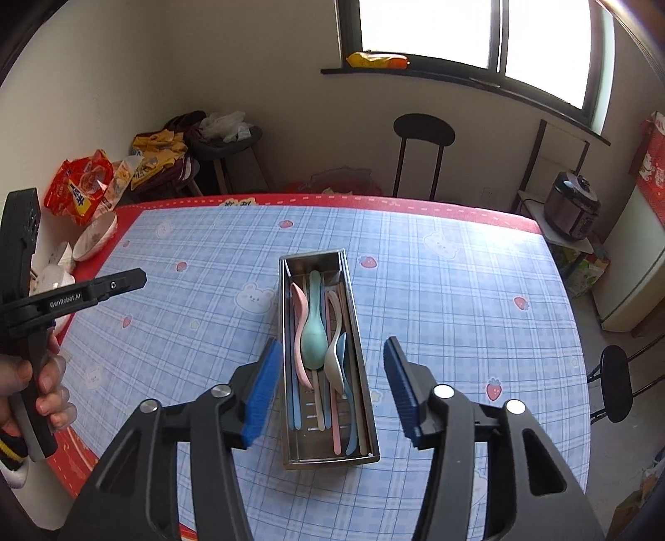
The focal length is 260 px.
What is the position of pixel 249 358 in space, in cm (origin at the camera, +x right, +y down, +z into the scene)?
(-11.3, 11.3, 32.8)

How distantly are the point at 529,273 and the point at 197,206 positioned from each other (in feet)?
2.489

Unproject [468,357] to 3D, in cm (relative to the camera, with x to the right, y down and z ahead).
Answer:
(18.6, 10.9, 30.0)

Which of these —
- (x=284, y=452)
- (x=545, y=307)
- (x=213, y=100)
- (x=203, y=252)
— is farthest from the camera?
(x=213, y=100)

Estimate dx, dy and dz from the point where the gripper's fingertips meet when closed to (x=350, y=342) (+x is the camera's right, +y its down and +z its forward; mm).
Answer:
(23, 45, 179)

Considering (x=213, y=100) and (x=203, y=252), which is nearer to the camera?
(x=203, y=252)

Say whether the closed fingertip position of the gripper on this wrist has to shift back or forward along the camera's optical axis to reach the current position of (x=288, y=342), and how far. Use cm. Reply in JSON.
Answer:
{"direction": "forward", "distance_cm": 18.1}

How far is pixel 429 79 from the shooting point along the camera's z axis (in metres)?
0.782

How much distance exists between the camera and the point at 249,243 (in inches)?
18.46

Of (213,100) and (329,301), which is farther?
(213,100)

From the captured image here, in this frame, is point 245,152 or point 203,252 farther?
point 245,152

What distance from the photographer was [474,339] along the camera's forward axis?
1.031ft

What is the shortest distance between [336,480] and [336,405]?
95 mm

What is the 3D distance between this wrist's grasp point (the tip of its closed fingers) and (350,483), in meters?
0.219

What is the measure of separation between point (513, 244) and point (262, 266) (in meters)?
0.486

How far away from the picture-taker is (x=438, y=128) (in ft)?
2.622

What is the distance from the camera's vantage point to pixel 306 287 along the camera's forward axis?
390 mm

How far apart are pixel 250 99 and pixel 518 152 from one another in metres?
1.339

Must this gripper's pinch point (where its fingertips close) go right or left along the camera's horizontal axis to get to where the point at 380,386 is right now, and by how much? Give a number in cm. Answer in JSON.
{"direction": "right", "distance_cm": 6.0}

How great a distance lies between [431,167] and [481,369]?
107.2 centimetres

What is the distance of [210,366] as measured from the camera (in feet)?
1.056

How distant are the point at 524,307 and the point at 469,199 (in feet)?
3.557

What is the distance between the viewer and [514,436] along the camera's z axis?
0.158 feet

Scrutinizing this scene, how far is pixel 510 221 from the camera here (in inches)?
18.02

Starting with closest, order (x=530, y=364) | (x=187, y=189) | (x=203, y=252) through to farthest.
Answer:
(x=530, y=364), (x=203, y=252), (x=187, y=189)

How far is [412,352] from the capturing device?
31.6 cm

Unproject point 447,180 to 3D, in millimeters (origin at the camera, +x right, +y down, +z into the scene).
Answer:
(595, -495, 1154)
